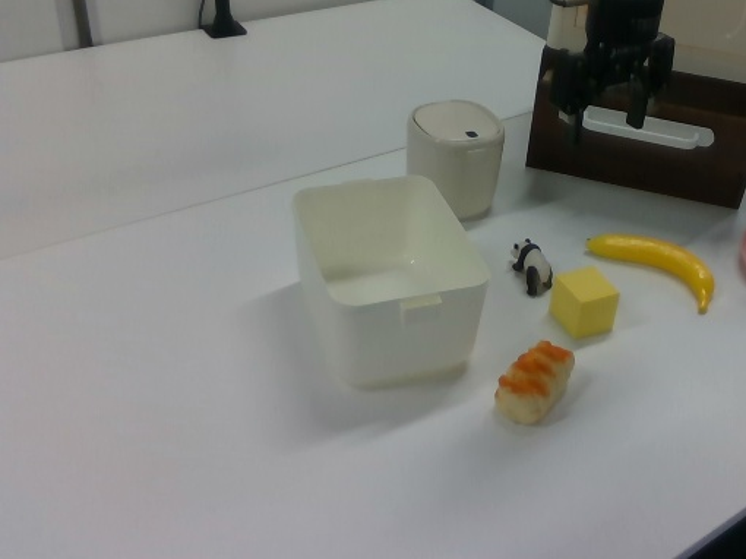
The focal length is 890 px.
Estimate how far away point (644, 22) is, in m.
0.877
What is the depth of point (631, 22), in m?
0.873
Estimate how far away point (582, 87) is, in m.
0.924
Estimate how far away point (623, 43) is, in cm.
88.4
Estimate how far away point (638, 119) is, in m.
0.991
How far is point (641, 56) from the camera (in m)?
0.935
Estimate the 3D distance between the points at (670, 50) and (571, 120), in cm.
13.6
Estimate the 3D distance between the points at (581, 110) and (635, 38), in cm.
9.1
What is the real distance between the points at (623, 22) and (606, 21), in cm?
1.8
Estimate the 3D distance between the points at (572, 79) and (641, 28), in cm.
8.3
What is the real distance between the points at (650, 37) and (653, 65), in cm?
8.8
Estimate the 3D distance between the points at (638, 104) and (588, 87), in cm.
9.2
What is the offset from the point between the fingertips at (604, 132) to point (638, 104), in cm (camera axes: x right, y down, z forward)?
3.8, -3.1, 0.7
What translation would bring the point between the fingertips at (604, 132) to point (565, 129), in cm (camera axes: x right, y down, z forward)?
-4.7, 0.0, -3.3
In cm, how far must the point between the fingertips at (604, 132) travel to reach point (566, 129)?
5.9
